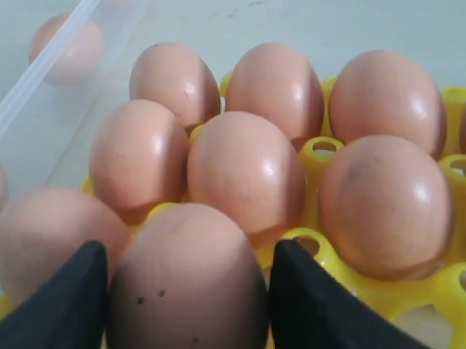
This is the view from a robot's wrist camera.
Prompt: In the wrist image, what vertical offset does the smooth orange-brown oval egg at <274, 86> have from the end effector's pointing axis? Reply in plain English.
Response: In the end effector frame, the vertical misalignment between the approach axis and the smooth orange-brown oval egg at <274, 86> is 0.032 meters up.

Prompt: Sideways adjustment for the smooth orange-brown oval egg at <274, 86>? Reply in plain English.
Response: Seen from the wrist camera, the smooth orange-brown oval egg at <274, 86> is offset from the fingertips by 0.034 meters right.

Prompt: Is the fingertip distance to the brown egg at <189, 321> shorter than 0.011 meters? Reply YES or NO.
Response: NO

Prompt: How far is the smooth orange-brown oval egg at <274, 86> beyond where the jaws currently end, along the gripper axis? Reply in plain English.
Response: For the fingertips to be even with the smooth orange-brown oval egg at <274, 86>, the arm must advance 0.079 meters.

